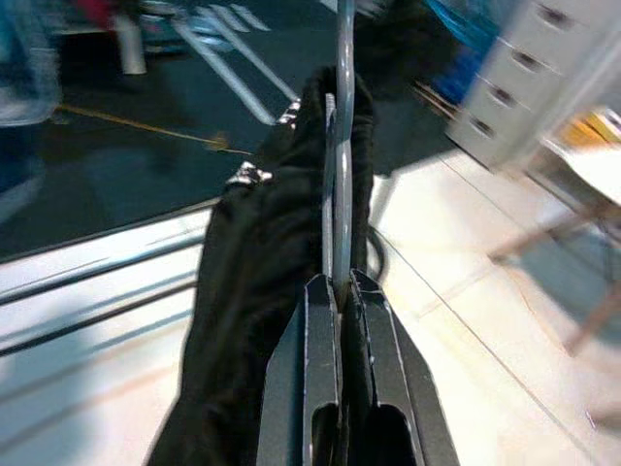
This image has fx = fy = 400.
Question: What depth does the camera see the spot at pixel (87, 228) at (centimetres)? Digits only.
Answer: 98.7

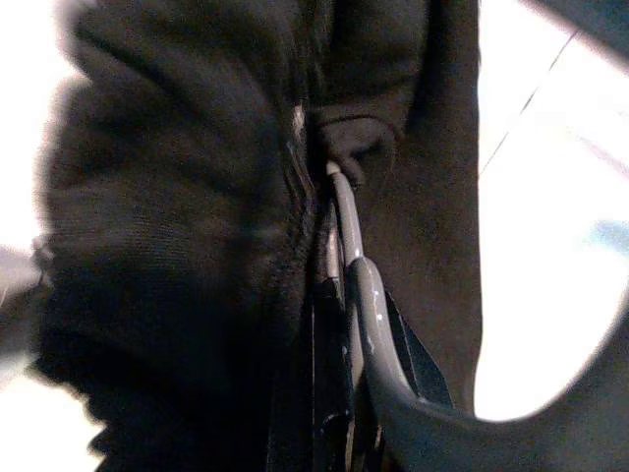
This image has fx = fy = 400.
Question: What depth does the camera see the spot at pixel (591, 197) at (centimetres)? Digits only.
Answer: 82.1

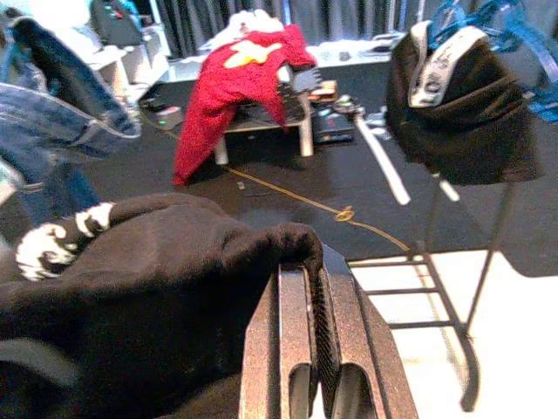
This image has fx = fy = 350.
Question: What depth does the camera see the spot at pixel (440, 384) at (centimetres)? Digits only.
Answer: 83.5

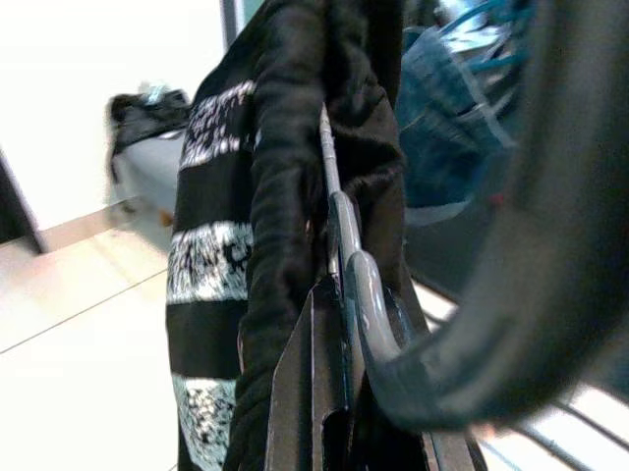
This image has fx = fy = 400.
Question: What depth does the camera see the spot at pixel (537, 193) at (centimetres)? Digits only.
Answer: 6.1

